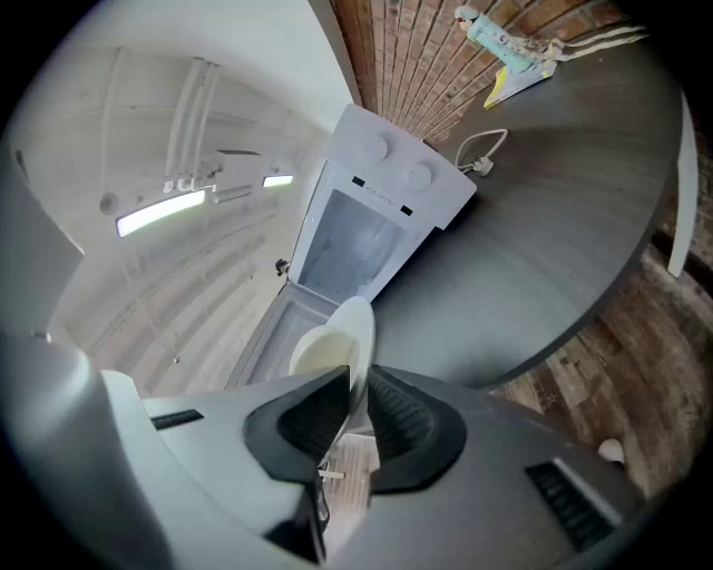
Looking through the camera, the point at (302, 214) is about 15.6 feet away.
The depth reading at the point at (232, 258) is 13.0 feet.
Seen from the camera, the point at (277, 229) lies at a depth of 15.9 feet.
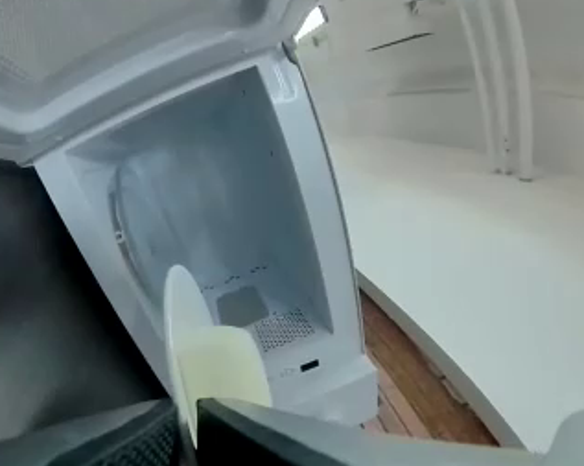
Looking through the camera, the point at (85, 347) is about 0.6 feet away.
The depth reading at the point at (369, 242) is 5.0 feet.
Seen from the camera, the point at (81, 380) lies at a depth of 0.5 feet.
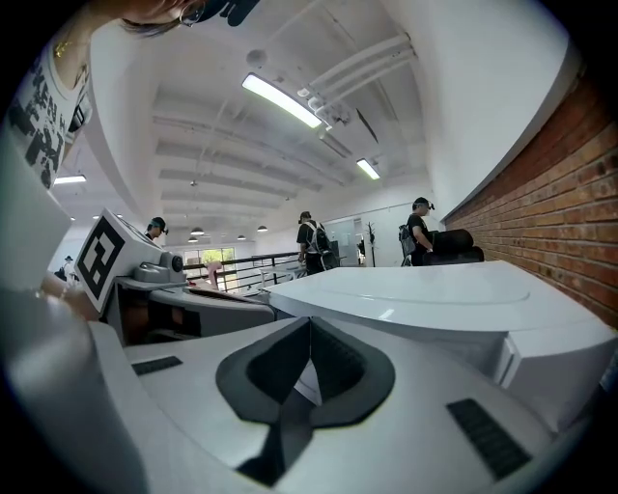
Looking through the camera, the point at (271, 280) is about 12.0 feet away.
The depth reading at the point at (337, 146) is 7.5 feet.
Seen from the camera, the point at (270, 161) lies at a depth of 11.9 feet.
